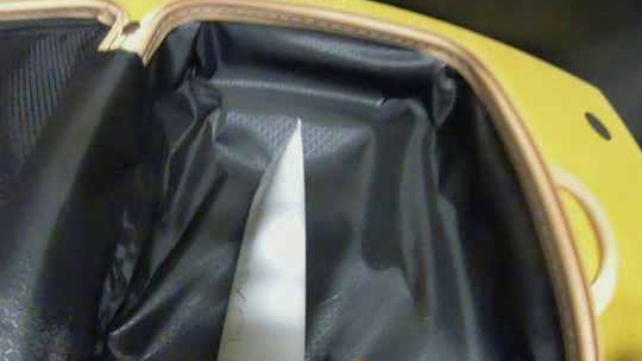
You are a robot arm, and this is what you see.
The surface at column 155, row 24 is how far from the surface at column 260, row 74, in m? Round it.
0.08

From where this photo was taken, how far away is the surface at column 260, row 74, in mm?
229

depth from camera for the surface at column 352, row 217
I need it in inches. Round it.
7

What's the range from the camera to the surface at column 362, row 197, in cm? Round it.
20

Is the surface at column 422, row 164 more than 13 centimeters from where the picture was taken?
yes

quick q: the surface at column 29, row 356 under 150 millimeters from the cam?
yes

